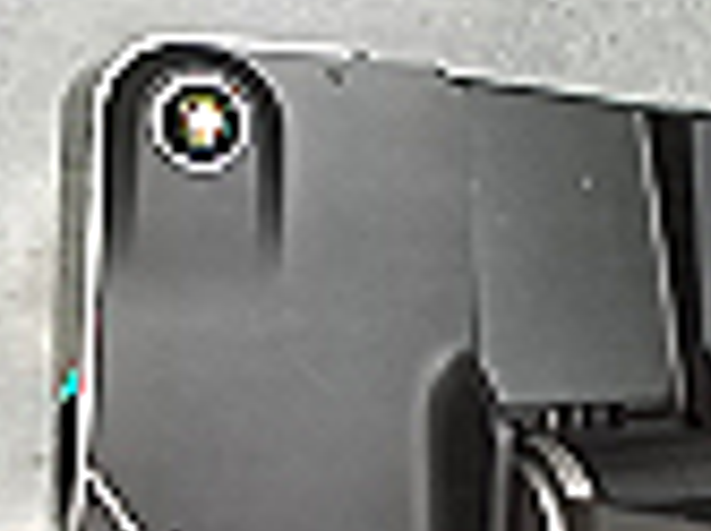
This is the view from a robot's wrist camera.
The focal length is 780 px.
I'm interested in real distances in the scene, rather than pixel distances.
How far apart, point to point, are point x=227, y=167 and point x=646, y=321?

Roughly 0.334 meters

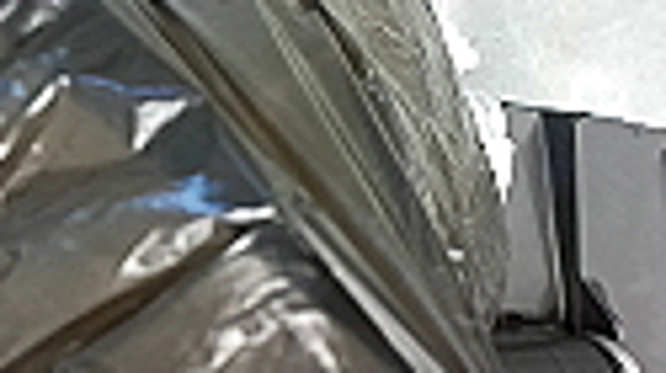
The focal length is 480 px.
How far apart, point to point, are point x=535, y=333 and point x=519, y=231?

Roughly 0.115 meters

